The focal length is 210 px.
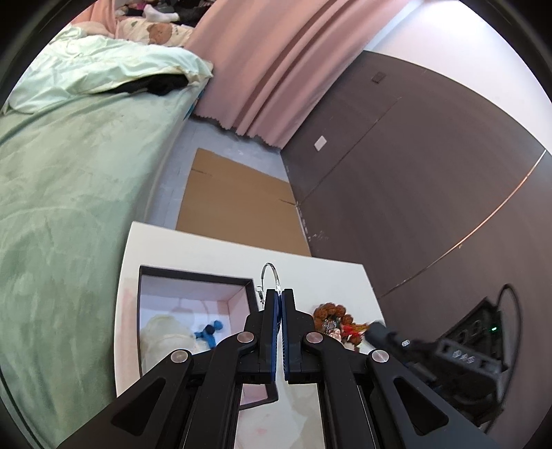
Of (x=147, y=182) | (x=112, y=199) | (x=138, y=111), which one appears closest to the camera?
(x=112, y=199)

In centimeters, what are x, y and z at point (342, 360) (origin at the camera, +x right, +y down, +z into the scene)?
(2.3, 4.2, 6.4)

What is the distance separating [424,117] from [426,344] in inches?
38.78

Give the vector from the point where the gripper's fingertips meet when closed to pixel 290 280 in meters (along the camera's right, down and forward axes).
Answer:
(0.020, 0.024, 0.178)

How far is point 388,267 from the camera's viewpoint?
2.406 feet

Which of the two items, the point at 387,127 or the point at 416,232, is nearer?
the point at 416,232

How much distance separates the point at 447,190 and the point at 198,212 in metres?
1.007

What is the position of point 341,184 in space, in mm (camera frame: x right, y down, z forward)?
(333, -292, 1054)

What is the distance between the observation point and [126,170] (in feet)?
0.815

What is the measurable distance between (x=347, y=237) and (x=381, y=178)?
0.319m

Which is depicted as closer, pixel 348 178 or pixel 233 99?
pixel 348 178

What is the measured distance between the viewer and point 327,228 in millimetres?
1071

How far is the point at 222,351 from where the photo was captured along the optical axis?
0.069 meters

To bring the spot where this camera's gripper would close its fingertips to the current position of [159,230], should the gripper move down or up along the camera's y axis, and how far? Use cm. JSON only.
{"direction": "up", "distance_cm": 4.6}

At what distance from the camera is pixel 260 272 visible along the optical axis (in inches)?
11.20

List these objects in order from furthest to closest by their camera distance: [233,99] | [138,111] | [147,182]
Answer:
1. [233,99]
2. [138,111]
3. [147,182]

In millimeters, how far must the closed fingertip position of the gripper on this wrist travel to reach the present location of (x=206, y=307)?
115

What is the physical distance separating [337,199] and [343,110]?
653mm

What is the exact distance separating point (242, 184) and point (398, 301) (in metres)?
0.980

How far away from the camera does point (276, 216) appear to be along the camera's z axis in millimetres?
1164

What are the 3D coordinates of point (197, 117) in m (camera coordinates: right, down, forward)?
(-0.624, -0.953, 1.374)

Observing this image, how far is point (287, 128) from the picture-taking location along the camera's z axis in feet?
4.896

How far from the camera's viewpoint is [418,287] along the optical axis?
2.000 feet

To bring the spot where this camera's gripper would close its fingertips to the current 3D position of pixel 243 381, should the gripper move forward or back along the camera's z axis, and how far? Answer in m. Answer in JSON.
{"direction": "back", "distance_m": 0.064}

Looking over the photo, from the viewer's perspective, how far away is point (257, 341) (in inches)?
3.08

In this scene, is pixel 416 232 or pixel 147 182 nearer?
pixel 147 182

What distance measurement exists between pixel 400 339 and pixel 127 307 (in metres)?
0.257
